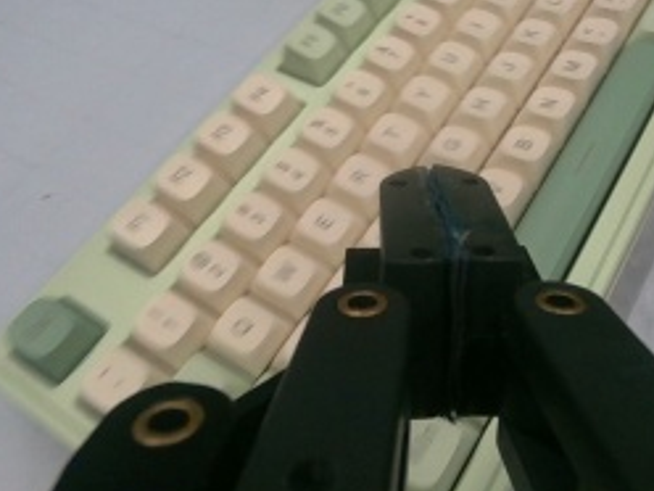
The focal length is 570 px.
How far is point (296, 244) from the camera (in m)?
0.17
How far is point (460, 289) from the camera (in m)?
0.09
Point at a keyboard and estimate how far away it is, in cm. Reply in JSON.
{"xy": [502, 56], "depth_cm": 19.4}
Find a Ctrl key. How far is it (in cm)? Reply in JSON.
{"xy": [54, 333], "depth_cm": 15.0}
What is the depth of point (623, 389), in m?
0.06
